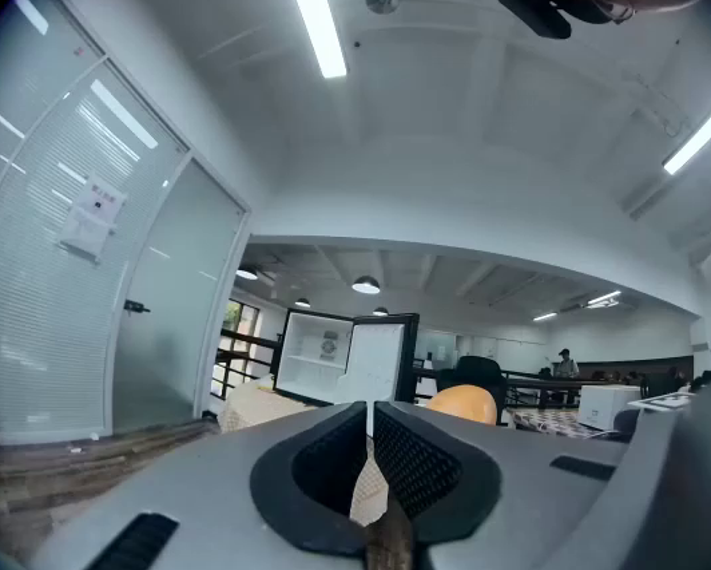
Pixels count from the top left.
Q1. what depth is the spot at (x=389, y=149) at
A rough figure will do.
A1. 233 centimetres

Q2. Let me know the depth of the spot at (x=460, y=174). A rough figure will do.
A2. 201 centimetres

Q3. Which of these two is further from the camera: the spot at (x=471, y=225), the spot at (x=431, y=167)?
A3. the spot at (x=431, y=167)

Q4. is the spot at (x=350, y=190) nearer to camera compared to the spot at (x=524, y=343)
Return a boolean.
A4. true

